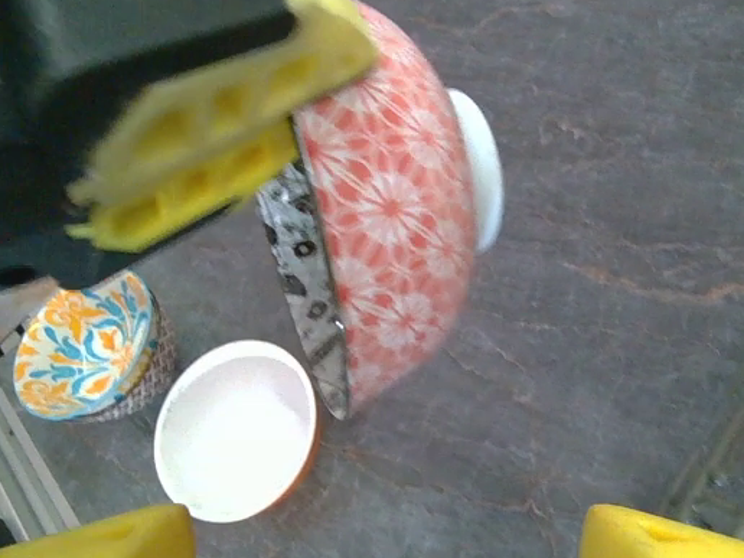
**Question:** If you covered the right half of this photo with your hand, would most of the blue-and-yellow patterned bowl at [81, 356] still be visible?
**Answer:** yes

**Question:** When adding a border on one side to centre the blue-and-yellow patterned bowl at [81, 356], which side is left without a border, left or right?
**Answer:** right

